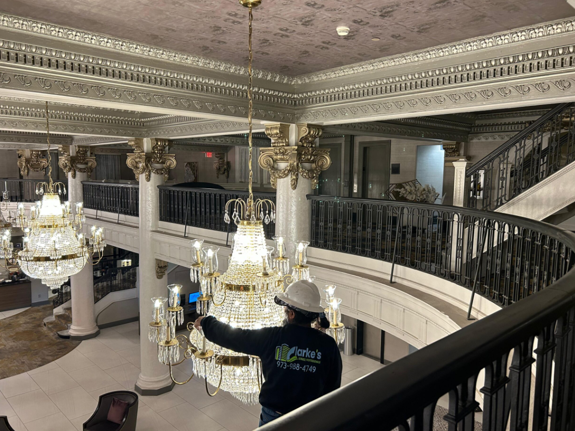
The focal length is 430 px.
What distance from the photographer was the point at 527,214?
591cm

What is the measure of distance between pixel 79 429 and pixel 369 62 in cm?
926

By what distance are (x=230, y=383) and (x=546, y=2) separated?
359 centimetres

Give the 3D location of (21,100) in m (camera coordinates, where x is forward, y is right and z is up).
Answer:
(7.26, -4.44, 1.92)

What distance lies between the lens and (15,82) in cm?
391

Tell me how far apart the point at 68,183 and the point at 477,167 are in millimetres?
11473

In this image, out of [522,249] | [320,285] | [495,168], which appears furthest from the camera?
[495,168]

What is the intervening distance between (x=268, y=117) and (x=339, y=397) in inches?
215

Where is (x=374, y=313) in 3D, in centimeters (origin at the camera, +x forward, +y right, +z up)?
(592, 118, -134)

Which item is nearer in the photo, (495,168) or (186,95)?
(186,95)

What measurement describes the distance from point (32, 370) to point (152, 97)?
10417mm

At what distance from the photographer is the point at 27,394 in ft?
34.6

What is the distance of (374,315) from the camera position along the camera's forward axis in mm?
5909

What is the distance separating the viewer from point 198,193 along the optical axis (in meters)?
9.64

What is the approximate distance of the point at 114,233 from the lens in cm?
1267

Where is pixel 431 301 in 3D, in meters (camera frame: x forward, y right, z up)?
(4.93, 1.64, -0.98)

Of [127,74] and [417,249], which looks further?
[417,249]

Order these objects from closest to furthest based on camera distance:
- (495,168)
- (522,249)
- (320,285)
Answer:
(522,249)
(320,285)
(495,168)

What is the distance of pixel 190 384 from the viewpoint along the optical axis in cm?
1129

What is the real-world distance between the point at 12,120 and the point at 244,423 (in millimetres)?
7570

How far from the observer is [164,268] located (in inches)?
406

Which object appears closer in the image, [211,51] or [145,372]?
[211,51]

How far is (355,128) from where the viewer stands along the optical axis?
723 centimetres
